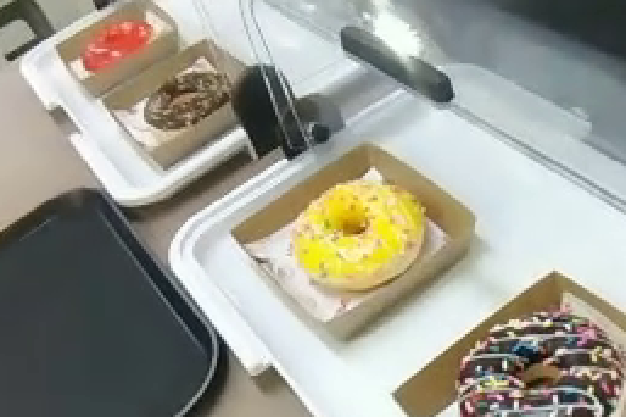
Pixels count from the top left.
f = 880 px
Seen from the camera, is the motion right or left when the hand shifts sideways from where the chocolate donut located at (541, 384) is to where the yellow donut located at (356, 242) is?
left
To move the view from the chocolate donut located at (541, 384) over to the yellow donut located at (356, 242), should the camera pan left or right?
left
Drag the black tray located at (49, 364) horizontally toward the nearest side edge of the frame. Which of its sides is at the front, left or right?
left
